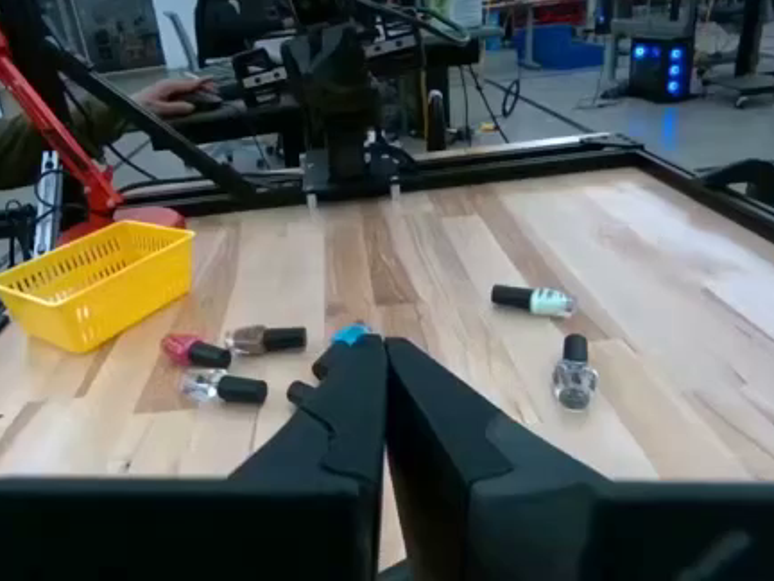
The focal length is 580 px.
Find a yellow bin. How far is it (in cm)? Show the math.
Position in the image: (67, 305)
Endpoints: (20, 322), (191, 247)
Apparent size = sqrt((191 - 20)^2 + (322 - 247)^2) = 187 px
Real size: about 15.4 cm
Depth = focal length * real size / apparent size = 580 * 15.4 / 187 = 47.8 cm
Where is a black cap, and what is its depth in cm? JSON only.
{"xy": [282, 338], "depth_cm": 44.5}
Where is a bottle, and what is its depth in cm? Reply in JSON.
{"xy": [576, 377], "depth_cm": 36.4}
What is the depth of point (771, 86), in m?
3.644
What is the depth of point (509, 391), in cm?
37.1
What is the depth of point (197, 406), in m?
0.401
